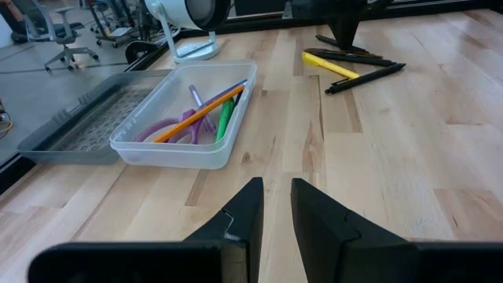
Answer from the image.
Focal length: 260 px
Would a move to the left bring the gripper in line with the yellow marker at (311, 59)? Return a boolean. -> false
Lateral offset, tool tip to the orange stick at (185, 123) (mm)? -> left by 91 millimeters
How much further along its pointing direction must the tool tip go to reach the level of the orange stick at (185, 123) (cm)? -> around 19 centimeters
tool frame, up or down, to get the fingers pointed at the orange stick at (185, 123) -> down
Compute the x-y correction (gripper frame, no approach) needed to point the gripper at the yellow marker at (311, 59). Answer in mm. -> right by 89 millimeters, up by 42 millimeters
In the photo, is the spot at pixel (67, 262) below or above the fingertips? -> below
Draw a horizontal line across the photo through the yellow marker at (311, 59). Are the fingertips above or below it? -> below
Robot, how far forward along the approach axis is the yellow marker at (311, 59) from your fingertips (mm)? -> around 370 millimeters
